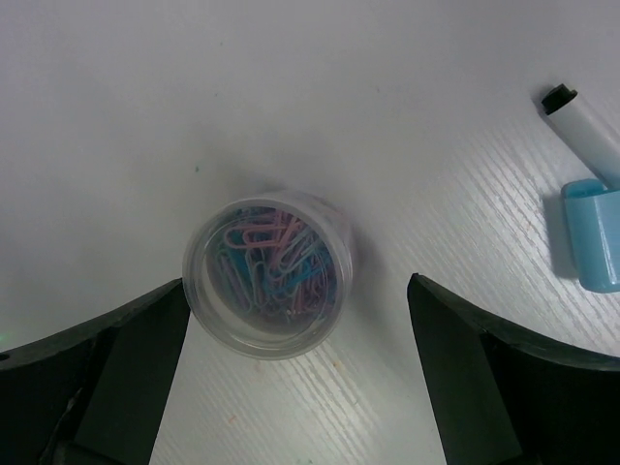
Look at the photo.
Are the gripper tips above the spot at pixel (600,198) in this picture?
no

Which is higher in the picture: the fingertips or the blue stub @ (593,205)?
the blue stub @ (593,205)

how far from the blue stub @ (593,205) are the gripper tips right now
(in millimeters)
approximately 118 mm

